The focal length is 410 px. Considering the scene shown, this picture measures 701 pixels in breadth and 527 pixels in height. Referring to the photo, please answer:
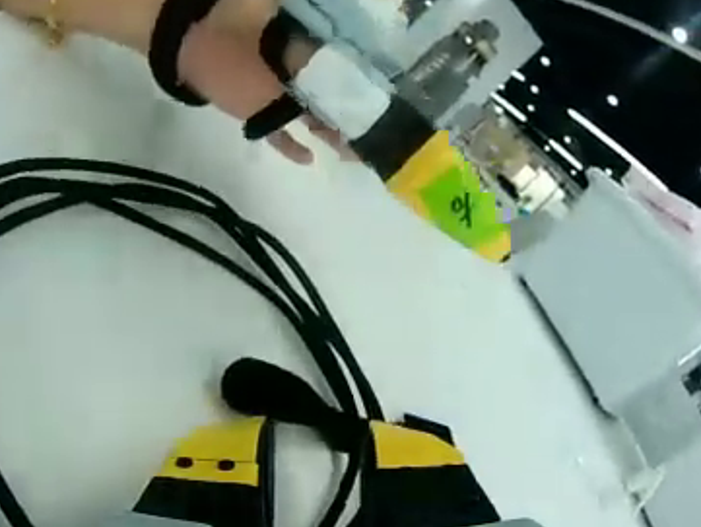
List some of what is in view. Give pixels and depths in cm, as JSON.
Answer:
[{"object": "white desktop", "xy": [105, 321], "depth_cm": 11.7}]

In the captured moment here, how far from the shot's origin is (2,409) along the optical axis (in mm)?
72

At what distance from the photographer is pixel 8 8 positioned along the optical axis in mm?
157

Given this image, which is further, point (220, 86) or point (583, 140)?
point (583, 140)

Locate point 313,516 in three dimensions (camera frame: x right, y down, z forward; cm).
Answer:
(-1.1, 8.8, 12.3)

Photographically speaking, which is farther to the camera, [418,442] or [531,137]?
[531,137]

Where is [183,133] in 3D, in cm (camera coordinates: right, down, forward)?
(-10.4, -8.0, 23.2)

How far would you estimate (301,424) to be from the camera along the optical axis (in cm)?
14.3

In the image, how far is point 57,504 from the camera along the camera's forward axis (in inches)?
2.66

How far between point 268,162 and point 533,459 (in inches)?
12.29

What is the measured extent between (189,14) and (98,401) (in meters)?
0.165

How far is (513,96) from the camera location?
16.138 ft

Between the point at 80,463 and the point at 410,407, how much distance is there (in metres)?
0.169

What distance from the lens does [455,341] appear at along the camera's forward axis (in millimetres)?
323

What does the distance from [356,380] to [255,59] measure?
15.4 cm

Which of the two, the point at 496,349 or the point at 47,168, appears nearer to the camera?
the point at 47,168

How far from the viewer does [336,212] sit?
1.072 ft

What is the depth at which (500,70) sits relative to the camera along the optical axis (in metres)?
4.719
